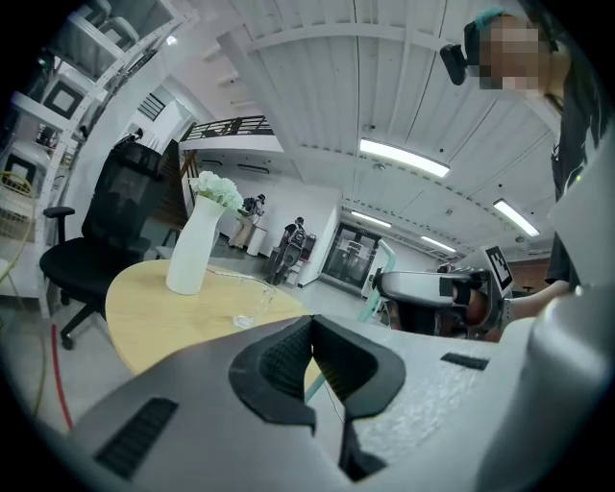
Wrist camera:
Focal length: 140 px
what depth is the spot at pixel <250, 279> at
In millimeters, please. 633 millimeters
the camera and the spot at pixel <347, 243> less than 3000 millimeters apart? no
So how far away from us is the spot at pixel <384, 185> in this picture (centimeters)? 288.1 centimeters
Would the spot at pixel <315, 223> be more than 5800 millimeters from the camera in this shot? no
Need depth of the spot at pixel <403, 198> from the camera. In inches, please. 117.4 inches
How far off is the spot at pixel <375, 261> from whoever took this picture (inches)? 206.5 inches
